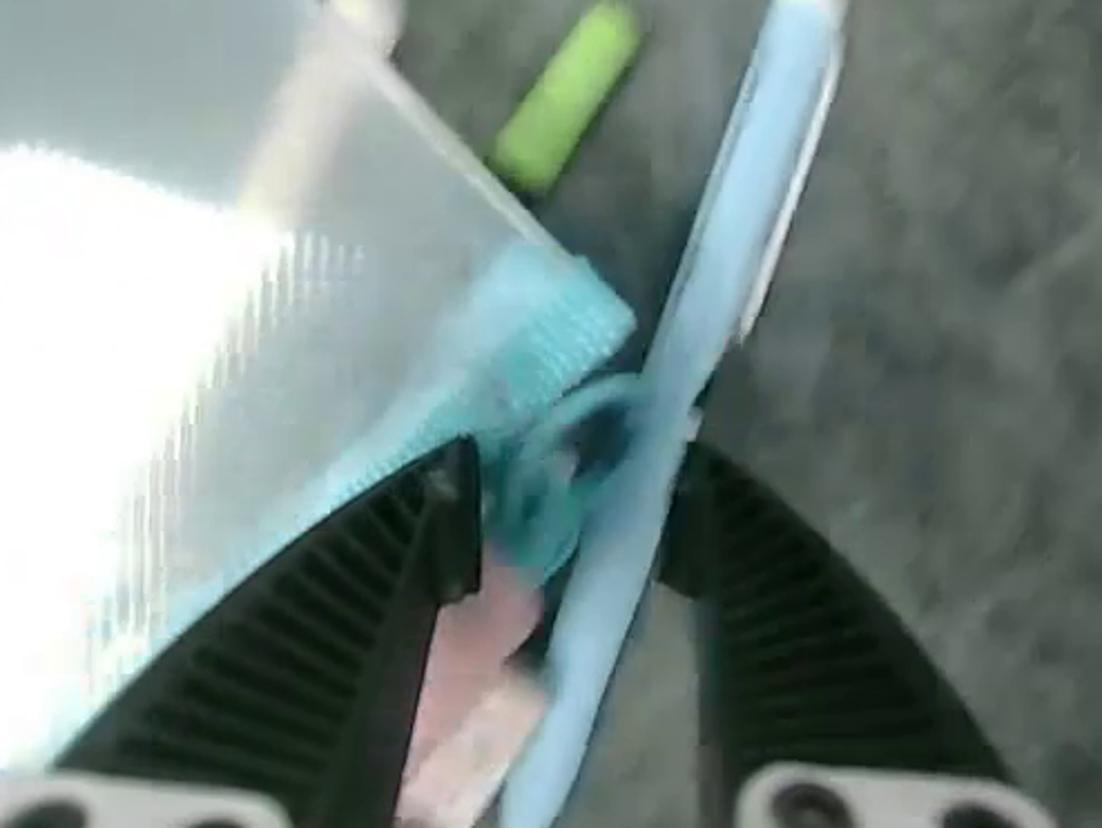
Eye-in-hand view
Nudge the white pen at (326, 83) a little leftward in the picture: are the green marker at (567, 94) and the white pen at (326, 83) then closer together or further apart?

further apart

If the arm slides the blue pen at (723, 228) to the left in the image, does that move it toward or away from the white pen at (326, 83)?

toward

